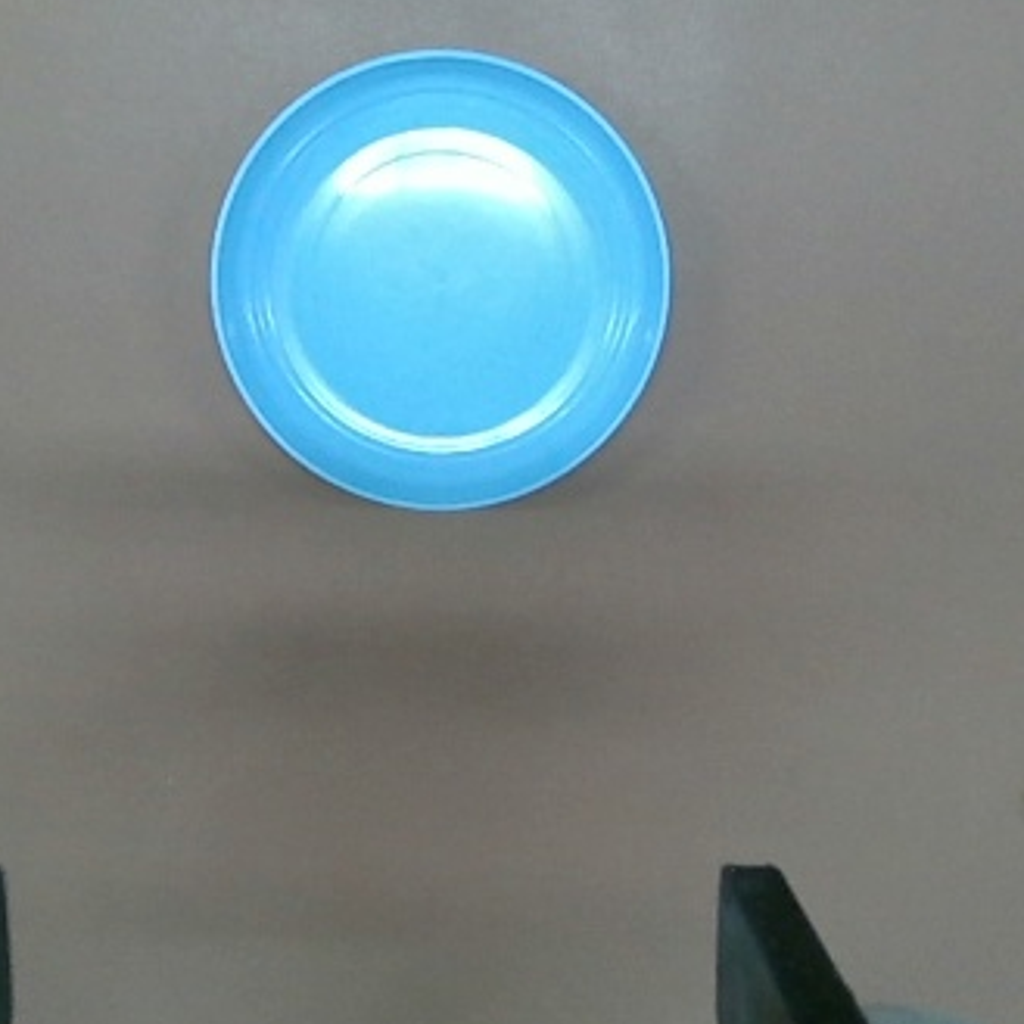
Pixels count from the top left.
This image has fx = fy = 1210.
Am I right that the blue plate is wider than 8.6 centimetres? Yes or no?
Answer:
Yes
